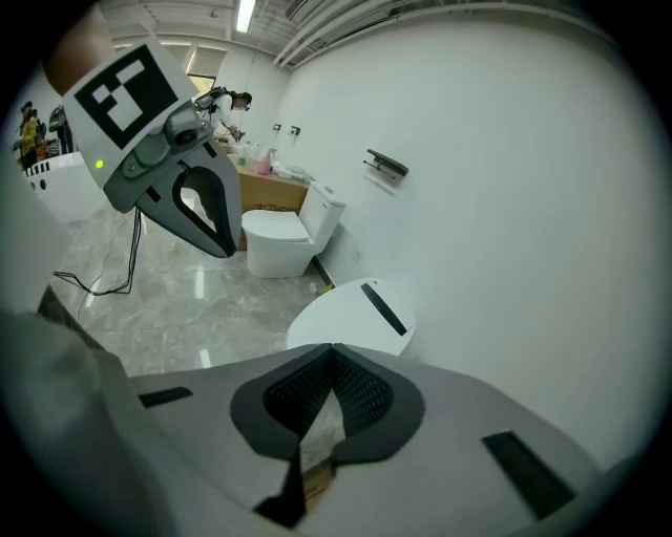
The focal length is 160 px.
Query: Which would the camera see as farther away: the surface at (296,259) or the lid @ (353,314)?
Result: The surface at (296,259).
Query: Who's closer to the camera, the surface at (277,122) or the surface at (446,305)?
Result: The surface at (446,305).
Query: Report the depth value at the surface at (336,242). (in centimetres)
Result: 132.9 cm.
